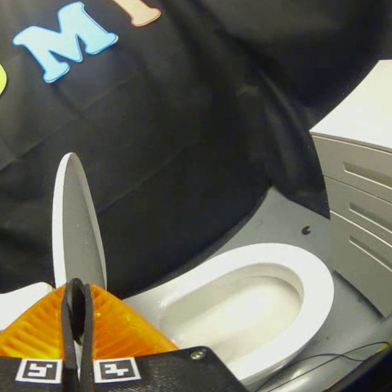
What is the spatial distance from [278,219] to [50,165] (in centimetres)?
111.3

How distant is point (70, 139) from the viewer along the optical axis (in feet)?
2.958

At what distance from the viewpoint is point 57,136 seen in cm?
87.2

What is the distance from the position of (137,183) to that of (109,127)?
0.284 m

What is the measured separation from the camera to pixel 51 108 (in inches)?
33.03

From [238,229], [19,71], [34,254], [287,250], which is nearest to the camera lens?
[287,250]

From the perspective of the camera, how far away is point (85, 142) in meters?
0.934

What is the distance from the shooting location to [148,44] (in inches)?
39.45

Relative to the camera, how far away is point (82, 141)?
92.6 centimetres

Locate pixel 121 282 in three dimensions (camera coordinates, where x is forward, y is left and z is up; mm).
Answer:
(1176, 315, -475)

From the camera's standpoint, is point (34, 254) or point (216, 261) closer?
point (216, 261)

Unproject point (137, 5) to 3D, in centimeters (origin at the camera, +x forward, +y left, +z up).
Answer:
(93.1, 15.2, 99.6)

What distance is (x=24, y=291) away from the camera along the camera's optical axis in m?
0.477

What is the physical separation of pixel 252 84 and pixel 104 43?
73.5 cm

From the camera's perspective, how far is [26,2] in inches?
26.42

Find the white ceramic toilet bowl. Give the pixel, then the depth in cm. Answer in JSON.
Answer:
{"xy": [285, 262], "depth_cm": 49.1}

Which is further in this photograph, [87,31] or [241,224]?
[241,224]

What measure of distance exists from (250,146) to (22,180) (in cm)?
111.1
